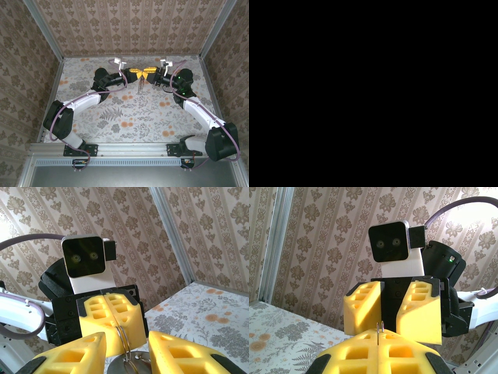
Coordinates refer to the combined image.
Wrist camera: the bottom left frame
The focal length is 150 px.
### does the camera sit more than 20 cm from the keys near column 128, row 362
no

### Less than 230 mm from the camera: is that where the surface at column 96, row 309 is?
yes

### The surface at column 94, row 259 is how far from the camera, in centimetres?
16.4 cm

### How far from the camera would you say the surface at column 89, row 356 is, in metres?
0.064 m

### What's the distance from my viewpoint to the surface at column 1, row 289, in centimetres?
35.5 cm

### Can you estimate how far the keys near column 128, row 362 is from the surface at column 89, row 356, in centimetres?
4.4 cm

